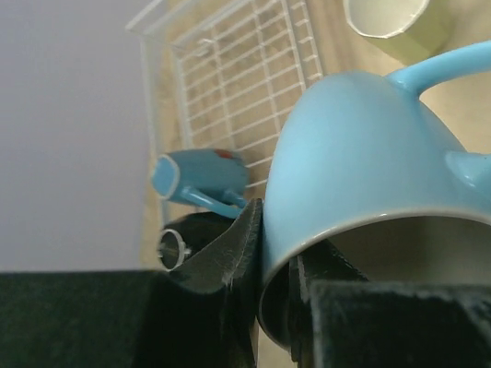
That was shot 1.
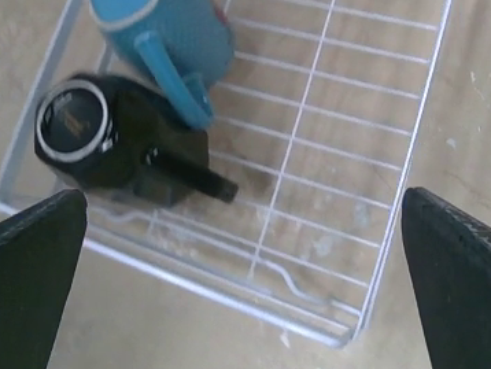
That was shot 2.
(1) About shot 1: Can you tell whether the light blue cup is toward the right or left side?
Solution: Right
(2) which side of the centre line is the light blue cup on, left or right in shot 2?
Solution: Left
